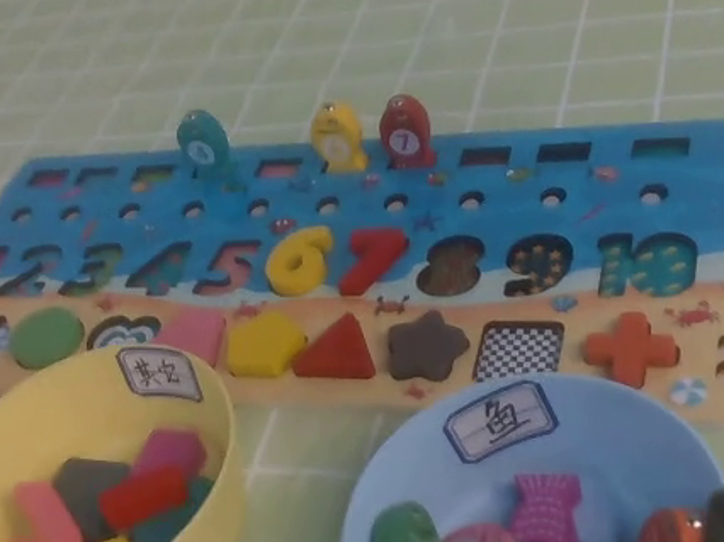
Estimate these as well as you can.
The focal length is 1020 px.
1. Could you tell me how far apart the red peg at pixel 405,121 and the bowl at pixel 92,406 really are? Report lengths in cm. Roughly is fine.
21
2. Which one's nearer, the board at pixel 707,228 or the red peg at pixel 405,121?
board
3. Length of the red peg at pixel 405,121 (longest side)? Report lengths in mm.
37
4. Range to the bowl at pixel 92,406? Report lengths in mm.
438
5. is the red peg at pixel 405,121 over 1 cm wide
Yes
